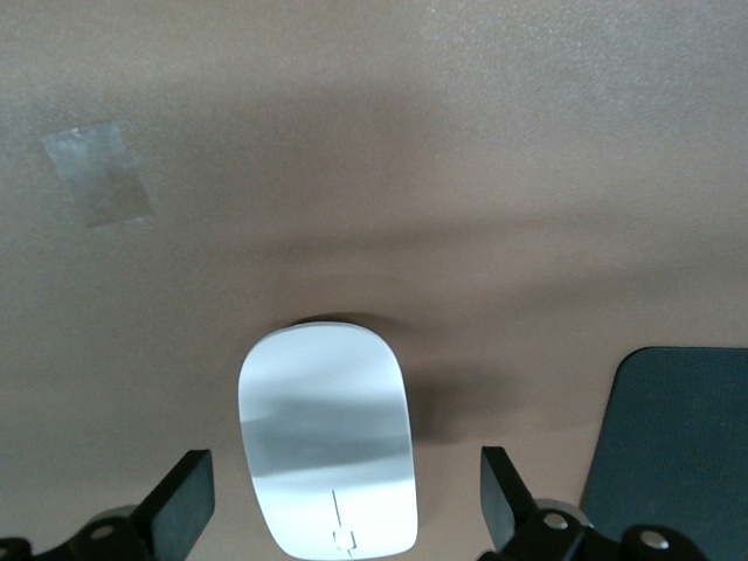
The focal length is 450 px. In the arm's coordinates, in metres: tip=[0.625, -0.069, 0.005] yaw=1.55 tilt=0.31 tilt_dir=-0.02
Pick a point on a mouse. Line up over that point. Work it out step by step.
Mouse: pixel (323, 400)
Spot straight below the gripper: (349, 456)
Error right in the image ≈ -0.007 m
Error up in the image ≈ 0.023 m
Image right, in the arm's axes = (cos(yaw), sin(yaw)) = (cos(1.55), sin(1.55)) = (0.021, 1.000)
Image up, in the arm's axes = (-sin(yaw), cos(yaw)) = (-1.000, 0.021)
Move = error right × image right + error up × image up = -0.007 × (0.021, 1.000) + 0.023 × (-1.000, 0.021) = (-0.023, -0.007) m
Goal = tip + move = (0.625, -0.069) + (-0.023, -0.007) = (0.602, -0.076) m
Length of the move = √((-0.023)² + (-0.007)²) = 0.024 m
Already lined up (within 0.02 m)? 0.024 ≥ 0.02, so no
